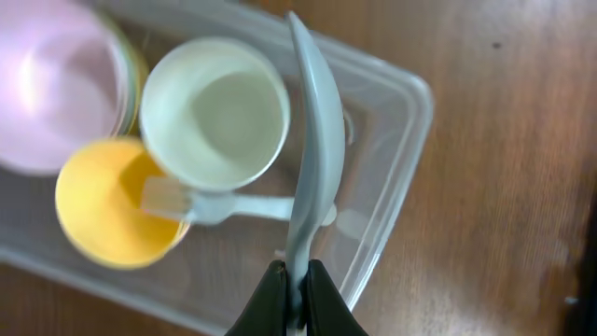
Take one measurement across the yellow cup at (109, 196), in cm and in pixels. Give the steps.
Real size ≈ 7.7 cm
Opposite edges: (85, 147), (145, 266)
Apparent size = sqrt((145 - 85)^2 + (266 - 147)^2) = 133 px
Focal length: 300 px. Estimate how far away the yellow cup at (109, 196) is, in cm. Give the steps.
Depth = focal length * real size / apparent size = 300 * 7.7 / 133 = 17.4 cm
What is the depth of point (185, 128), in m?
0.18
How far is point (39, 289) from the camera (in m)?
0.30
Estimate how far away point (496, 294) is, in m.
0.28
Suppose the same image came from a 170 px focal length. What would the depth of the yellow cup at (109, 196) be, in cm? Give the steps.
Depth = focal length * real size / apparent size = 170 * 7.7 / 133 = 9.8 cm
